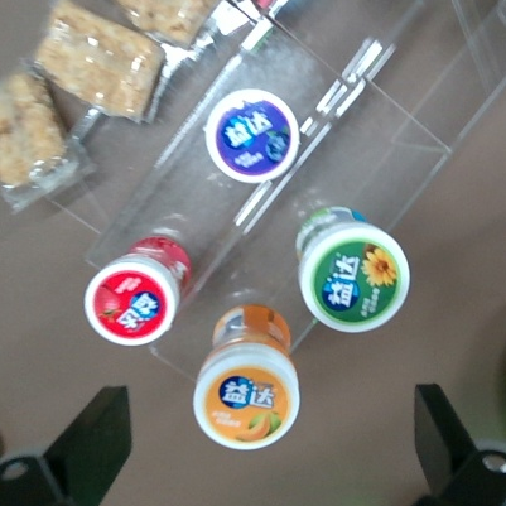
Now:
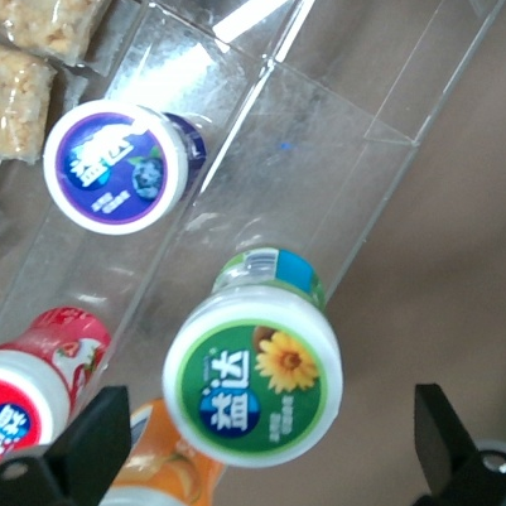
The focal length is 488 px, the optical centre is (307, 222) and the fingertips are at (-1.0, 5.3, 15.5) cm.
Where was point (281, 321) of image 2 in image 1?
[381, 242]
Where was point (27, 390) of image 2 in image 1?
[161, 283]
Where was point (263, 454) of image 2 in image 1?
[355, 323]
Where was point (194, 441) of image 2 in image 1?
[316, 310]
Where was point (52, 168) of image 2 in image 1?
[213, 130]
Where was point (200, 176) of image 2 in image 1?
[301, 150]
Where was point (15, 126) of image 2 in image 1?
[131, 92]
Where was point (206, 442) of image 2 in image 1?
[322, 312]
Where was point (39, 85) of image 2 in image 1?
[156, 62]
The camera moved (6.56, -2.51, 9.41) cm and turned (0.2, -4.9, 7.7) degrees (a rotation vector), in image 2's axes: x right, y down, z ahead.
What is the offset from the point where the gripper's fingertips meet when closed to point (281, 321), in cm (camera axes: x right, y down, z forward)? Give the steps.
Match in image 1: (381, 242)
Lens distortion: small
Corrected for the turn = (381, 242) rotated by (-0.2, 4.9, -7.7) degrees = (426, 231)
Parallax in x = 426 - 281 = 145 px
Pixels from centre = 426 - 307 = 119 px
Depth = (focal length · move right - pixels from centre · move ahead) / parallax = (488 · 6.56 - 119 · 9.41) / 145 = (3201.28 - 1119.79) / 145 = 2081.49 / 145 = 14.4 cm
Right of the camera = (x - centre x) · depth / focal length = (281 - 307) · 14.4 / 488 = -0.8 cm
Down from the camera = (y - centre y) · depth / focal length = (321 - 222) · 14.4 / 488 = 2.9 cm
From the fingertips = (right, down, depth) - fingertips = (-0.8, 2.9, 14.4) - (-1.0, 5.3, 15.5) = (0.2, -2.4, -1.1) cm
Between the fingers? no
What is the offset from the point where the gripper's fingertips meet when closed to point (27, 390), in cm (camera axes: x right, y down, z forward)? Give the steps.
Match in image 1: (161, 283)
Lens distortion: small
Corrected for the turn = (161, 283) rotated by (-0.2, 4.9, -7.7) degrees = (215, 299)
Parallax in x = 215 - 27 = 188 px
Pixels from centre = 215 - 307 = -92 px
Depth = (focal length · move right - pixels from centre · move ahead) / parallax = (488 · 6.56 - (-92) · 9.41) / 188 = (3201.28 - (-865.72)) / 188 = 4067 / 188 = 21.6 cm
Right of the camera = (x - centre x) · depth / focal length = (27 - 307) · 21.6 / 488 = -12.4 cm
Down from the camera = (y - centre y) · depth / focal length = (390 - 222) · 21.6 / 488 = 7.4 cm
From the fingertips = (right, down, depth) - fingertips = (-12.4, 7.4, 21.6) - (-1.0, 5.3, 15.5) = (-11.4, 2.1, 6.1) cm
Between the fingers? no
